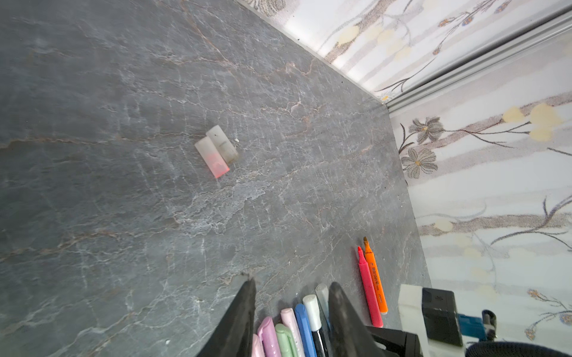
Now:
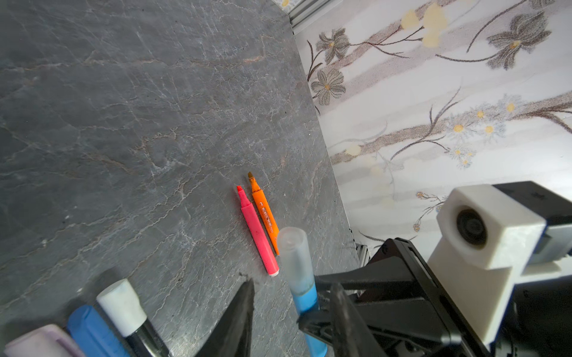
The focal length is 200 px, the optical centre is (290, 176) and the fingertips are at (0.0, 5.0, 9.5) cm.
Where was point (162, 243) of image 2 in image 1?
[323, 277]
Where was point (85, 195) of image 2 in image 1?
[300, 240]
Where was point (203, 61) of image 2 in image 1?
[342, 156]
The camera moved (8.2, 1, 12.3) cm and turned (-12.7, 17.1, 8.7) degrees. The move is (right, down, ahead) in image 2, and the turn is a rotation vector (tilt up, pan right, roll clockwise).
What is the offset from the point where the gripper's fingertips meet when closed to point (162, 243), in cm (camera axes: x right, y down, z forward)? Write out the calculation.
Same point in image 1: (323, 277)
Lens distortion: small
With the camera's turn undone = (323, 277) rotated by (12.7, -17.1, -8.7) degrees = (273, 224)
Shift in x = 273 − 162 = 111 px
Pixels from centre = 273 − 290 = -17 px
Depth = (focal length × move right − pixels from centre × move ahead) ÷ shift = (200 × 8.2 − (-17) × 12.3) ÷ 111 = (1640 − (-209.1)) ÷ 111 = 1849.1 ÷ 111 = 16.7 cm
Right of the camera ≈ -10.7 cm
Down from the camera ≈ 5.2 cm
Offset = (right, down, depth) − fingertips = (-10.7, 5.2, 16.7) − (0.0, 5.0, 9.5) = (-10.7, 0.2, 7.2) cm
Between the fingers? no
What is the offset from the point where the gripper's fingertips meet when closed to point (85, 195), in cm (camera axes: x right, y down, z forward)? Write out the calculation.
Same point in image 1: (300, 240)
Lens distortion: small
With the camera's turn undone = (300, 240) rotated by (12.7, -17.1, -8.7) degrees = (246, 197)
Shift in x = 246 − 85 = 161 px
Pixels from centre = 246 − 290 = -44 px
Depth = (focal length × move right − pixels from centre × move ahead) ÷ shift = (200 × 8.2 − (-44) × 12.3) ÷ 161 = (1640 − (-541.2)) ÷ 161 = 2181.2 ÷ 161 = 13.5 cm
Right of the camera = (x − centre x) × depth ÷ focal length = (85 − 290) × 13.5 ÷ 200 = -13.8 cm
Down from the camera = (y − centre y) × depth ÷ focal length = (195 − 176) × 13.5 ÷ 200 = 1.3 cm
Offset = (right, down, depth) − fingertips = (-13.8, 1.3, 13.5) − (0.0, 5.0, 9.5) = (-13.8, -3.7, 4.0) cm
Between the fingers? no
